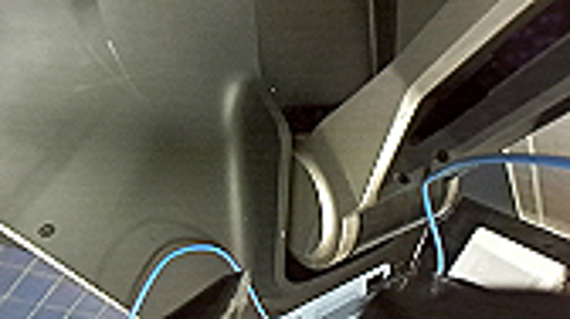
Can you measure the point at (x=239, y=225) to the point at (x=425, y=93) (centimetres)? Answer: About 19.3 centimetres.
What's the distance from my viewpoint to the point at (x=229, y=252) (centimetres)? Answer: Its depth is about 29.2 centimetres.
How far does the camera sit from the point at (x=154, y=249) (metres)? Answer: Its depth is about 0.253 metres.
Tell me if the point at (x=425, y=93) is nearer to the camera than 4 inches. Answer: No
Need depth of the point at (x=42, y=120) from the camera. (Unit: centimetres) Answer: Roughly 19.7 centimetres from the viewpoint.
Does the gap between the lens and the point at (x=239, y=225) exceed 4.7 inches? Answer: Yes
